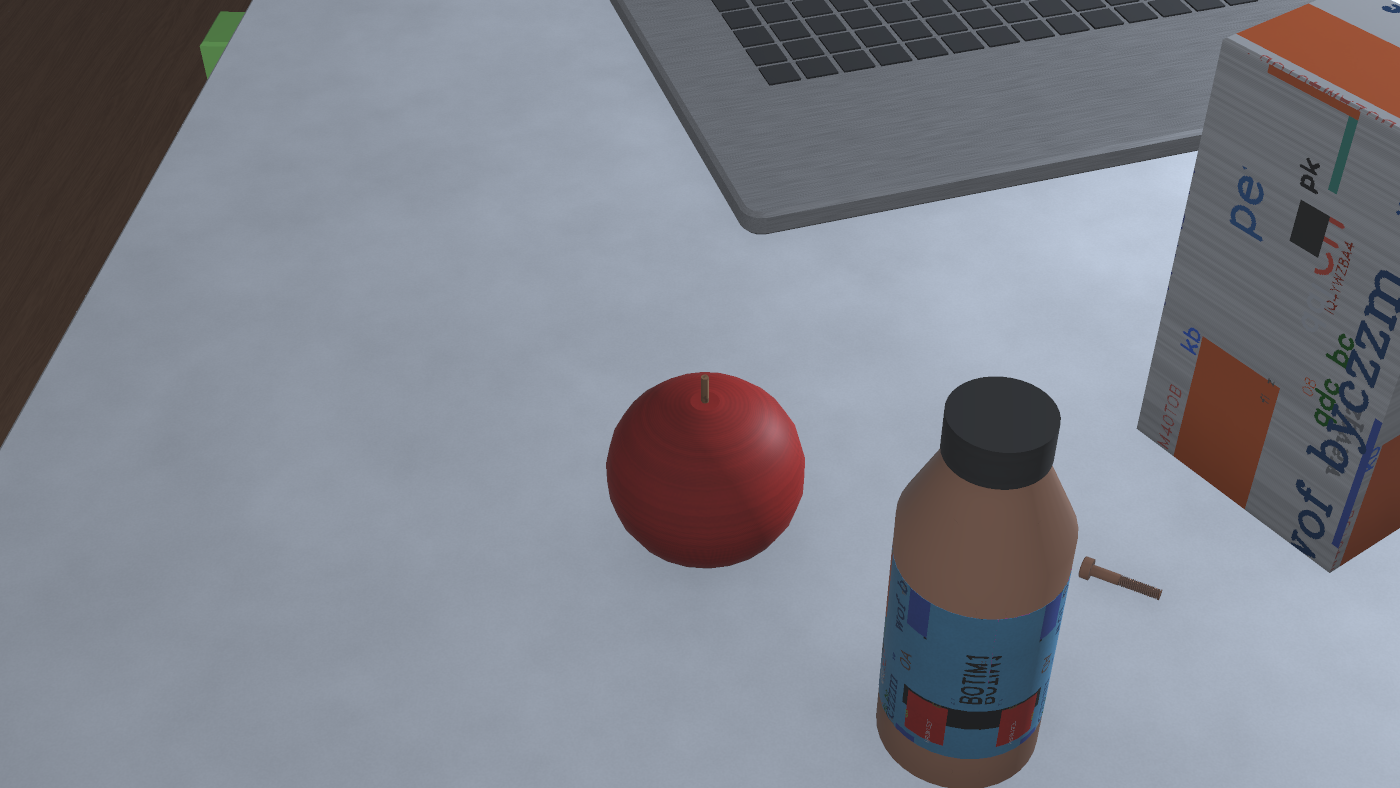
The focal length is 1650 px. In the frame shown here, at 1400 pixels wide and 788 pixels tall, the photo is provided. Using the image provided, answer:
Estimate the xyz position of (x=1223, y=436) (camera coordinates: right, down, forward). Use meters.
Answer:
(0.182, 0.015, 0.576)

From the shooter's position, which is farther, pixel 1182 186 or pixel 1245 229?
pixel 1182 186

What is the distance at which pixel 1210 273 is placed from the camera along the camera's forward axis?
1.809 feet

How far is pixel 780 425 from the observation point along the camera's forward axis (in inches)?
21.27

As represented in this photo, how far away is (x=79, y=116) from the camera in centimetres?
241.0

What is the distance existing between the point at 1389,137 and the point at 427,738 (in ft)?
1.101

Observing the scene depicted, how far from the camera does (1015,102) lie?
0.768 meters

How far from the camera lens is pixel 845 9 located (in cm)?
83.6

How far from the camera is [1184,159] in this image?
2.469ft

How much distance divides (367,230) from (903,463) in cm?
26.4

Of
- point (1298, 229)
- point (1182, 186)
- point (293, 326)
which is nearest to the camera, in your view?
point (1298, 229)

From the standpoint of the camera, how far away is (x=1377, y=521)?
1.831 feet

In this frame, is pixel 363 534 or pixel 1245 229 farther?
pixel 363 534

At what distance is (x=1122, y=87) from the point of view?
0.777 meters

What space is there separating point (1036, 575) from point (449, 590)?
0.212 metres

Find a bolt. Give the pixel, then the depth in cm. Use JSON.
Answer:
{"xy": [1115, 578], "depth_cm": 55.2}

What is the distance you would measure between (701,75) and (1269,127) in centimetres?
33.9

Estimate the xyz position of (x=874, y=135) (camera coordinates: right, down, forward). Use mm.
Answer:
(79, -117, 748)
